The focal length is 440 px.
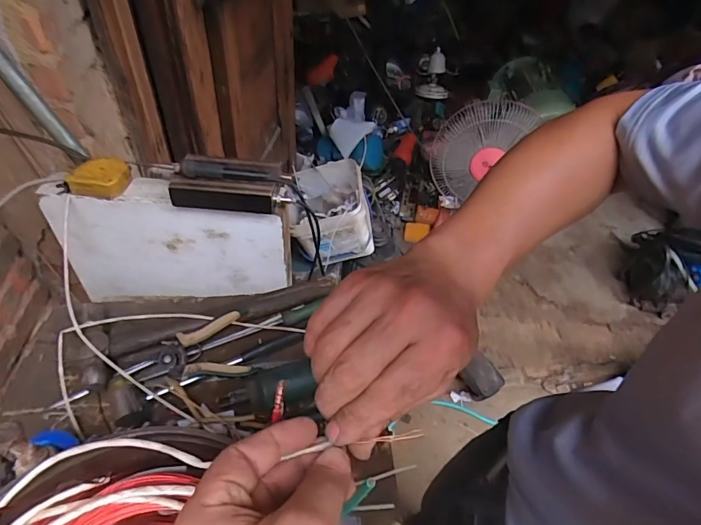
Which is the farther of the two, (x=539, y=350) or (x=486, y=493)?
(x=539, y=350)

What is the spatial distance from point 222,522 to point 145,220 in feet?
1.856

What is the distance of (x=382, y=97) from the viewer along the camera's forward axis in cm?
203.8

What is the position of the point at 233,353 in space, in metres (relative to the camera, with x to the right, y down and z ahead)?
(-0.164, 0.127, 0.614)

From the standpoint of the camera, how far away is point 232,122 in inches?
41.46

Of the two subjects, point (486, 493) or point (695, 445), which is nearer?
point (695, 445)

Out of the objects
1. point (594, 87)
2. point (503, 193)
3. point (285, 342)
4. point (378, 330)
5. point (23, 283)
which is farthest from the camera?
point (594, 87)

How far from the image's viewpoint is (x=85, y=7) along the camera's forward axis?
28.56 inches

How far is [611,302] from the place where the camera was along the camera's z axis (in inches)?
65.56

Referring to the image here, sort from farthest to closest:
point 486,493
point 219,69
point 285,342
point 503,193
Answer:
point 219,69, point 285,342, point 486,493, point 503,193

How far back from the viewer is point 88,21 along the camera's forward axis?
29.02 inches

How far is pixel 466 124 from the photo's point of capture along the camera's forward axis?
146.1cm

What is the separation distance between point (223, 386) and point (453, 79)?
231.9cm

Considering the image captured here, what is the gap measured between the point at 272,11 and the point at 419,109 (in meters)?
1.048

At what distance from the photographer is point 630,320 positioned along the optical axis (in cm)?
162.6

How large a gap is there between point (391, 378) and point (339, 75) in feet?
6.324

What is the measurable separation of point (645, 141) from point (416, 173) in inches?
68.24

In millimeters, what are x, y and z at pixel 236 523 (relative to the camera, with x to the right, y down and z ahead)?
(-46, 106, 178)

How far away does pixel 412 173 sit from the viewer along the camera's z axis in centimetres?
201.1

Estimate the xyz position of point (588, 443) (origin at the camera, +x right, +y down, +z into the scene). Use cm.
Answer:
(18.9, 14.4, 34.7)

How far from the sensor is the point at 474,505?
42.4 cm

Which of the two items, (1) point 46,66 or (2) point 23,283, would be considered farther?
(2) point 23,283

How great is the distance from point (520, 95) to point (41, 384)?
2168mm
